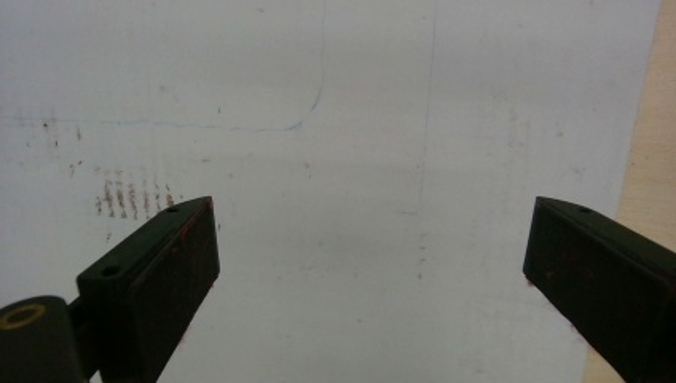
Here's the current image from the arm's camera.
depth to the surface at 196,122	26.1 centimetres
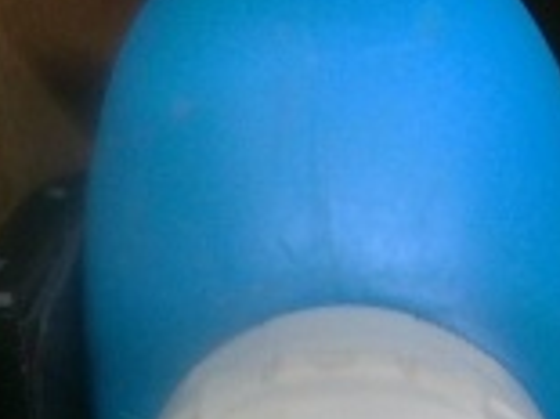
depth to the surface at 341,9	8.4 centimetres
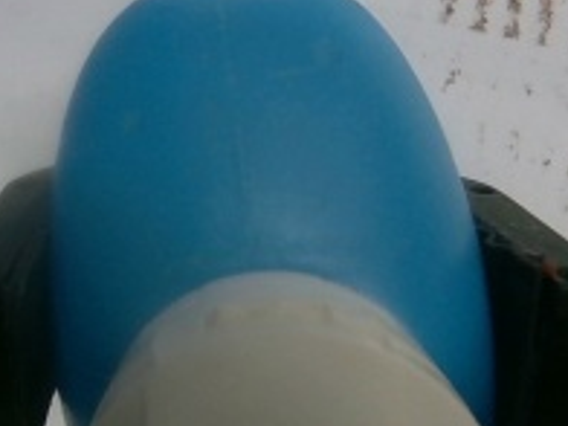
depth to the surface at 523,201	24.1 centimetres
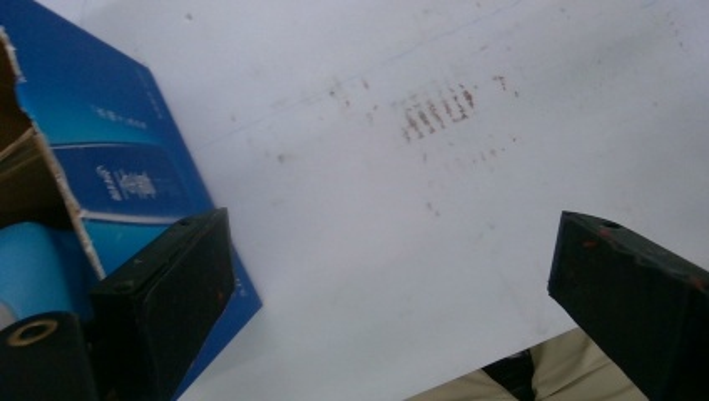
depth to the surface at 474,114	33.1 centimetres
